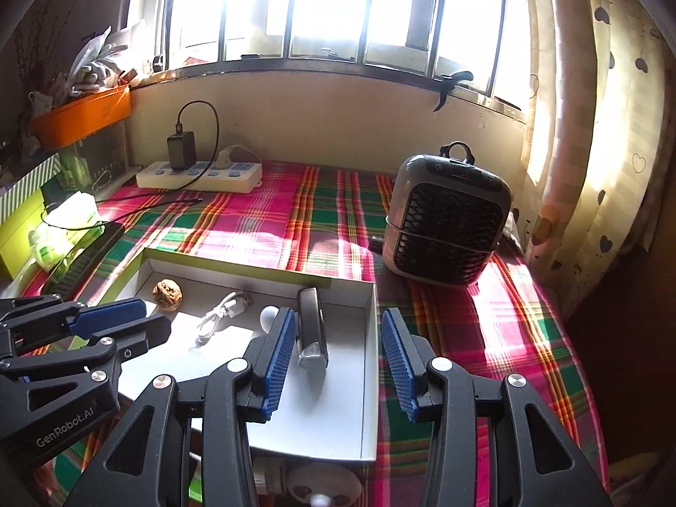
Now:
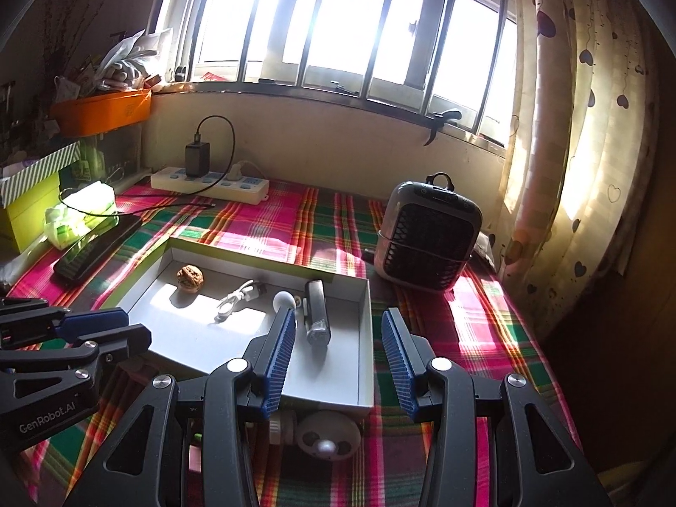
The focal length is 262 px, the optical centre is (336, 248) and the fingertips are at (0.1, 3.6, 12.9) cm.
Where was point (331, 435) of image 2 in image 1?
[326, 489]
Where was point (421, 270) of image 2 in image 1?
[440, 261]
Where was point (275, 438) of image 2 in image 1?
[262, 490]
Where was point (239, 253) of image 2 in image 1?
[220, 261]
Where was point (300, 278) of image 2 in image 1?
[291, 285]
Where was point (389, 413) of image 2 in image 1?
[399, 449]
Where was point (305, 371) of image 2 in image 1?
[299, 402]
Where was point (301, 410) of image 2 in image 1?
[291, 459]
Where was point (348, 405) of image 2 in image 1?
[345, 459]
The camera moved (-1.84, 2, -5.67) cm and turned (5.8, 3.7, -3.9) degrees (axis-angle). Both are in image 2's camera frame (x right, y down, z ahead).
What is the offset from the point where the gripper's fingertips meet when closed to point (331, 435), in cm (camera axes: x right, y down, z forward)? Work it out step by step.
In image 1: (326, 489)
Lens distortion: too large to triangulate
Depth by eye ≈ 14.2 cm
Right of the camera ≈ -0.3 cm
Down from the camera ≈ 12.5 cm
From the fingertips = (right, down, depth) − fingertips = (-0.3, 12.5, 14.2) − (0.1, 3.6, 12.9) = (-0.4, 8.9, 1.3) cm
Would the fingertips close on that exact spot? no
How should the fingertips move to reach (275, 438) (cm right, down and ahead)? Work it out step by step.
In image 1: (262, 490)
Lens distortion: too large to triangulate
Depth by eye ≈ 13.5 cm
Right of the camera ≈ -4.0 cm
Down from the camera ≈ 12.5 cm
From the fingertips = (right, down, depth) − fingertips = (-4.0, 12.5, 13.5) − (0.1, 3.6, 12.9) = (-4.1, 8.9, 0.6) cm
Would the fingertips close on that exact spot? no
